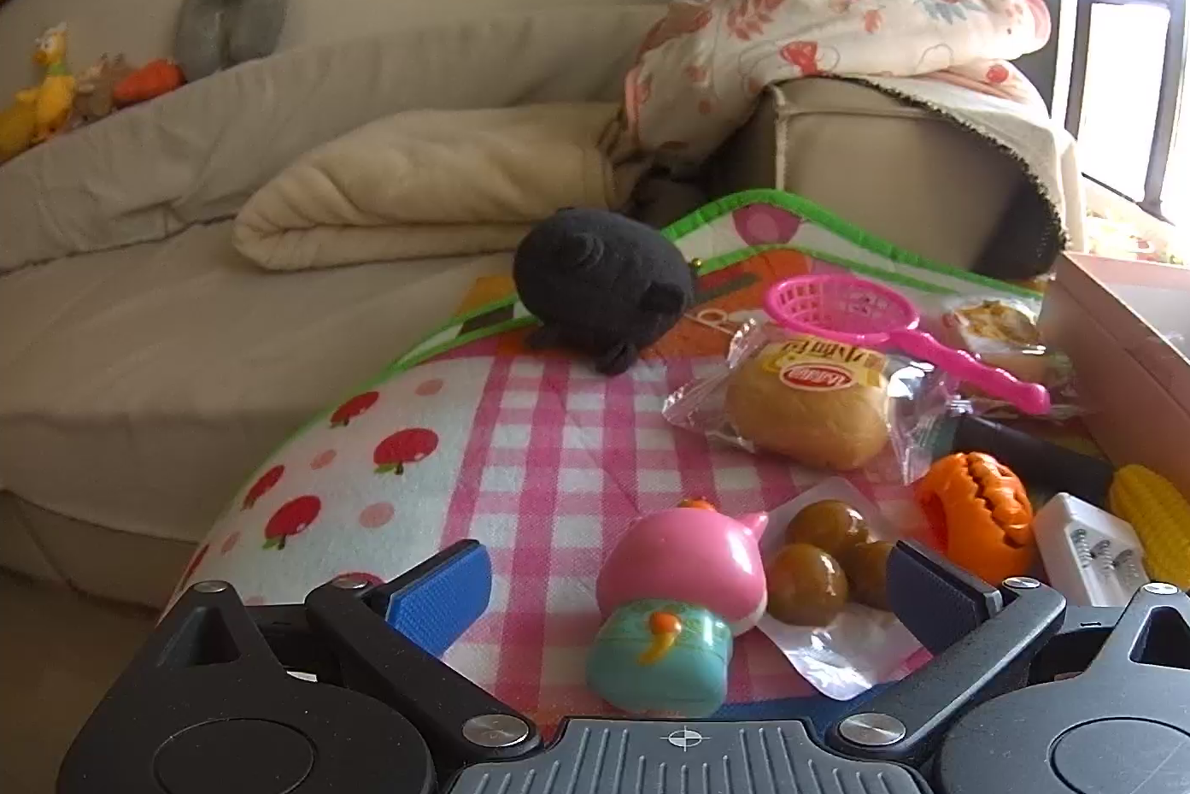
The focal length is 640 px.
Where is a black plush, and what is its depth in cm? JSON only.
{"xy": [605, 284], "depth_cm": 30.0}
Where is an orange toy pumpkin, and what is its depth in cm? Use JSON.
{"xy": [981, 502], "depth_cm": 20.3}
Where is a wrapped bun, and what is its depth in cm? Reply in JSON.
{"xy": [810, 412], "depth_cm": 24.8}
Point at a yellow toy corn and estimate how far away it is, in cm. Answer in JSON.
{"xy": [1164, 523], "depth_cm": 18.6}
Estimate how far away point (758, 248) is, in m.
0.44
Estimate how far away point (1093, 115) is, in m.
2.49
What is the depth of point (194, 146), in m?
0.88
